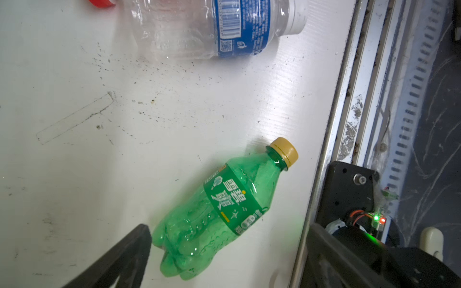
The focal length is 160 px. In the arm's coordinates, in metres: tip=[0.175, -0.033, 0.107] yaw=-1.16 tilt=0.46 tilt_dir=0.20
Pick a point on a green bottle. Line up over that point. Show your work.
Green bottle: at (231, 201)
Going straight down, the gripper lands at: (225, 206)
Gap right in the image ≈ 0.005 m
Gap up in the image ≈ 0.004 m
Image right, in the arm's axes = (cos(yaw), sin(yaw)) = (cos(-1.16), sin(-1.16)) = (0.399, -0.917)
Image up, in the arm's axes = (-sin(yaw), cos(yaw)) = (0.917, 0.399)
Move = gap right × image right + gap up × image up = 0.005 × (0.399, -0.917) + 0.004 × (0.917, 0.399) = (0.006, -0.003) m
New position = tip + move = (0.175, -0.033) + (0.006, -0.003) = (0.181, -0.036) m
Length of the move = √(0.006² + (-0.003)²) = 0.007 m
Lined up already (within 0.02 m)? 0.007 < 0.02, so yes
